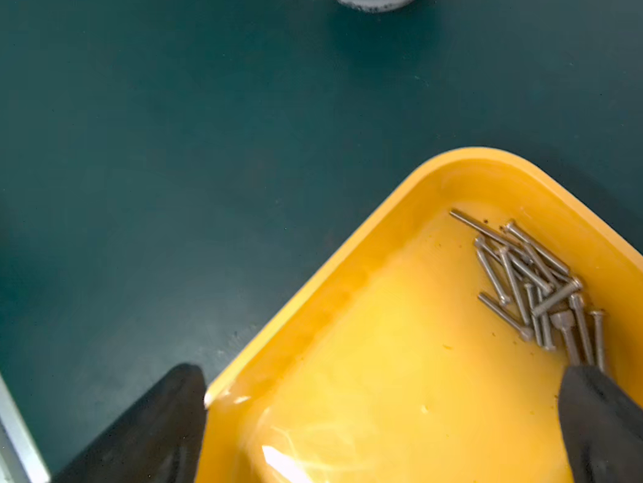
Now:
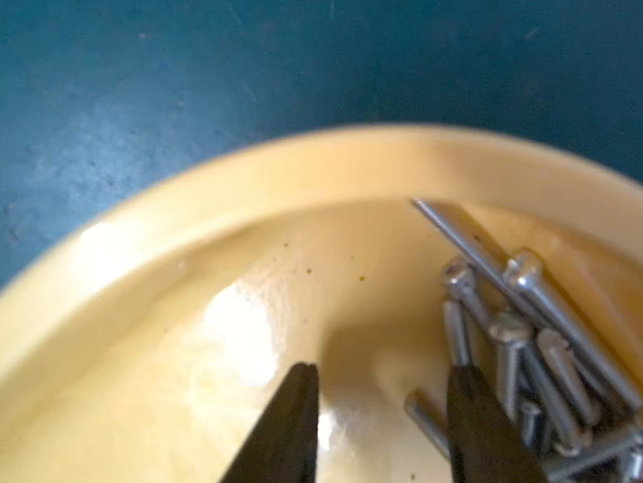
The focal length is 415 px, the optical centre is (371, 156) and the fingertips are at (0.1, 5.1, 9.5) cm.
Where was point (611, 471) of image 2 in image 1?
[567, 304]
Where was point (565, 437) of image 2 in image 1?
[543, 293]
